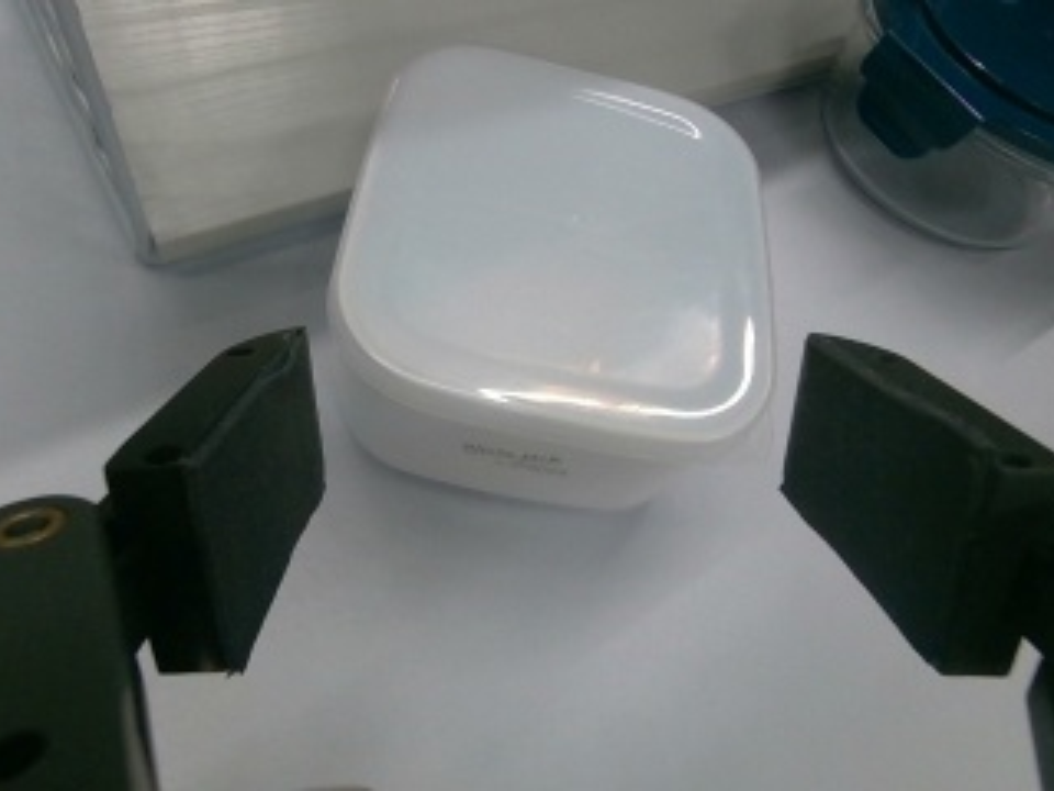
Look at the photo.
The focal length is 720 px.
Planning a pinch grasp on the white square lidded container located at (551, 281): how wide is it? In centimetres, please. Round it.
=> About 11 cm, judging by the image.
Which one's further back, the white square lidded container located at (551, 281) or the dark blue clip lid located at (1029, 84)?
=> The dark blue clip lid is farther.
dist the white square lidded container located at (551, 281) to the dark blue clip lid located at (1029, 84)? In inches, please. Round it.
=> Roughly 9 in.
